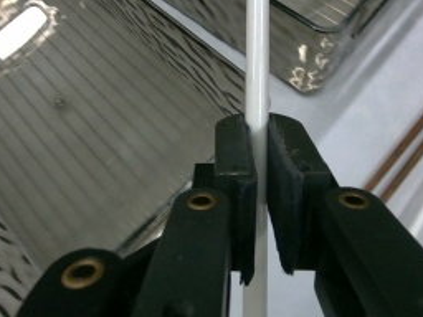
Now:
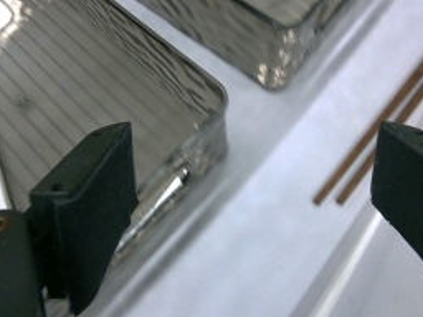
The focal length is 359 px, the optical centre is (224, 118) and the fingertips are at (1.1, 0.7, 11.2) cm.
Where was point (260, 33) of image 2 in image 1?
[298, 38]
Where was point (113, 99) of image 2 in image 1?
[147, 102]
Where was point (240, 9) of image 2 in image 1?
[280, 13]
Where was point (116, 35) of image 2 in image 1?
[152, 38]
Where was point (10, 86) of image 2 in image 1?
[48, 88]
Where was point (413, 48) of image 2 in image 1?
out of view
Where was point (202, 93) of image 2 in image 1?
[240, 96]
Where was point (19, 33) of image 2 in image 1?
[56, 37]
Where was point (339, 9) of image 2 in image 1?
[375, 13]
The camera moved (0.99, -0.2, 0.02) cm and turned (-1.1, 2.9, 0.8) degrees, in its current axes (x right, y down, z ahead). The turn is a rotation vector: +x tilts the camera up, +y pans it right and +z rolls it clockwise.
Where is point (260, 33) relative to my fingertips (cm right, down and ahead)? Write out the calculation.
Match in image 1: (298, 38)
Lens distortion: small
Without the rotation = (298, 38) rotated by (1.1, -2.9, -0.8) degrees = (278, 31)
Shift in x = 278 - 260 = 18 px
Pixels from centre = 278 - 224 = 54 px
Depth = (focal length · move right - pixels from centre · move ahead) / shift = (359 · 0.99 - 54 · 0.02) / 18 = (355.41 - 1.08) / 18 = 354.33 / 18 = 19.7 cm
Right of the camera = (x - centre x) · depth / focal length = (260 - 224) · 19.7 / 359 = 2.0 cm
Down from the camera = (y - centre y) · depth / focal length = (33 - 118) · 19.7 / 359 = -4.7 cm
Offset = (right, down, depth) - fingertips = (2.0, -4.7, 19.7) - (1.1, 0.7, 11.2) = (0.9, -5.4, 8.5) cm
Between the fingers? no
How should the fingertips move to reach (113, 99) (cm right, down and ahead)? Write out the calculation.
Match in image 1: (147, 102)
Lens distortion: small
Without the rotation = (147, 102) rotated by (1.1, -2.9, -0.8) degrees = (127, 96)
Shift in x = 127 - 113 = 14 px
Pixels from centre = 127 - 224 = -97 px
Depth = (focal length · move right - pixels from centre · move ahead) / shift = (359 · 0.99 - (-97) · 0.02) / 14 = (355.41 - (-1.94)) / 14 = 357.35 / 14 = 25.5 cm
Right of the camera = (x - centre x) · depth / focal length = (113 - 224) · 25.5 / 359 = -7.9 cm
Down from the camera = (y - centre y) · depth / focal length = (99 - 118) · 25.5 / 359 = -1.3 cm
Offset = (right, down, depth) - fingertips = (-7.9, -1.3, 25.5) - (1.1, 0.7, 11.2) = (-9.0, -2.0, 14.3) cm
Between the fingers? no
